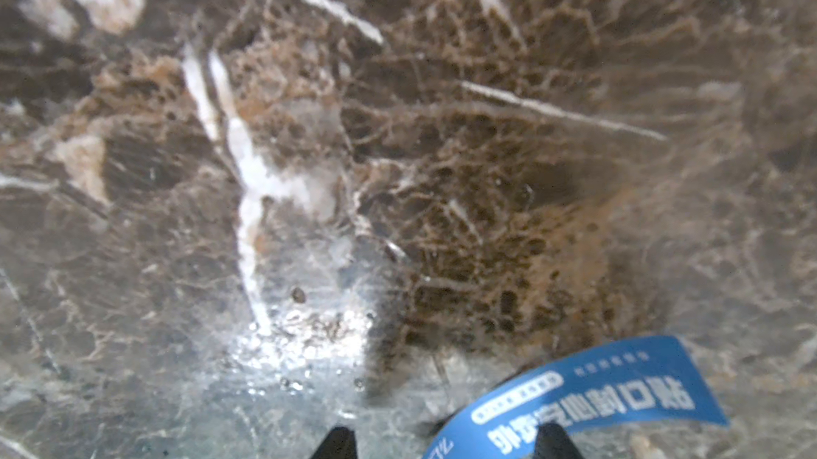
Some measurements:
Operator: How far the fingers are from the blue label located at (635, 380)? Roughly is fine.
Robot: 4 centimetres
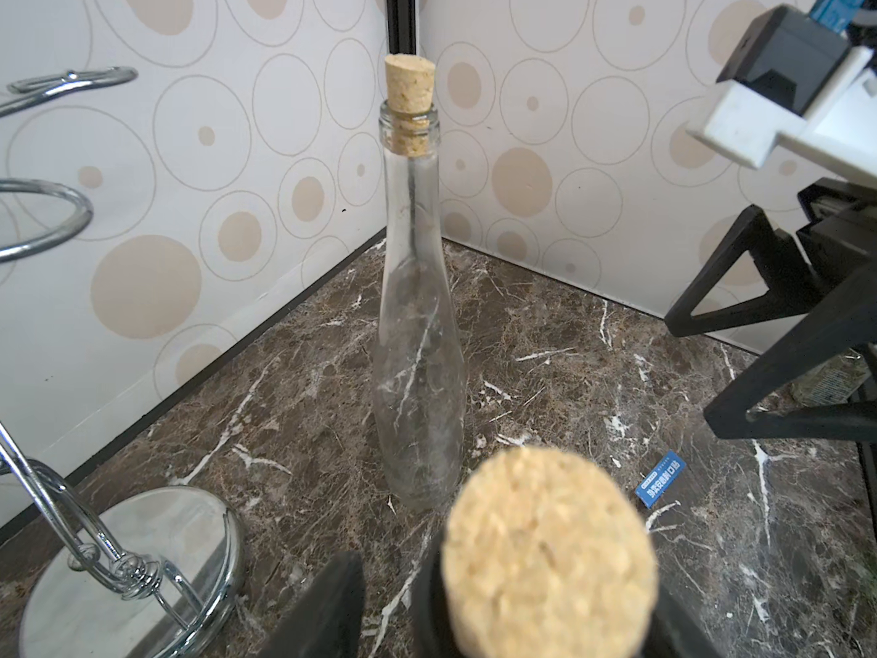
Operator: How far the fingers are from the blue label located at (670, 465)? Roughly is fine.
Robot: 41 centimetres
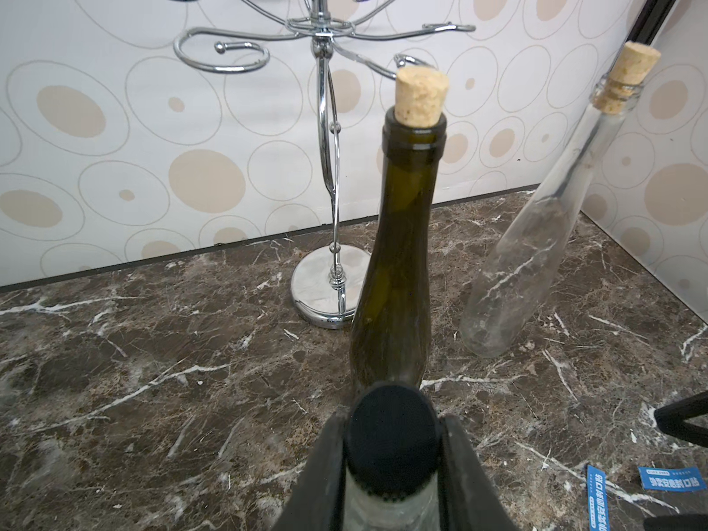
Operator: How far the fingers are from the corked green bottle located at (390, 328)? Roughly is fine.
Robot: 12 centimetres
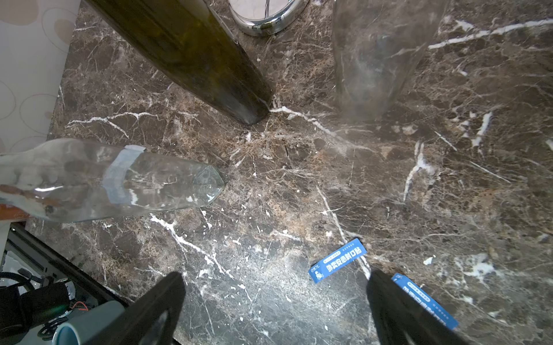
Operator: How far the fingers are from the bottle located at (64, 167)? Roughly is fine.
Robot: 18 centimetres
